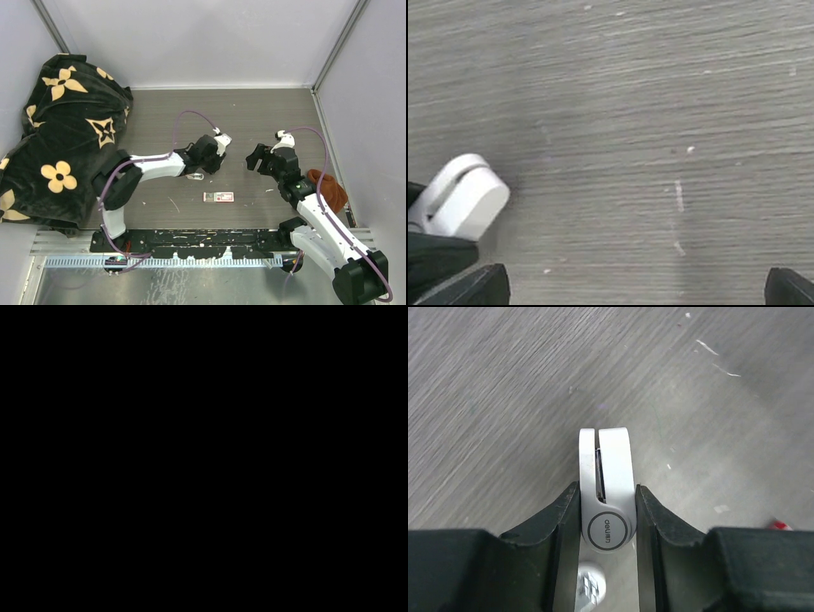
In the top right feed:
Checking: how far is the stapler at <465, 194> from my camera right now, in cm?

Around 28 centimetres.

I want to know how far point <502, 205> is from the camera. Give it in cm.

That's 29 centimetres.

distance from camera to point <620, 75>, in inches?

Roughly 12 inches.

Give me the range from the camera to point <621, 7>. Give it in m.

0.32 metres, roughly.

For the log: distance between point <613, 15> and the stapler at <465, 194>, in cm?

Roughly 13 centimetres in a straight line.

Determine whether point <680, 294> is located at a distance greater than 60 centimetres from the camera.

No.

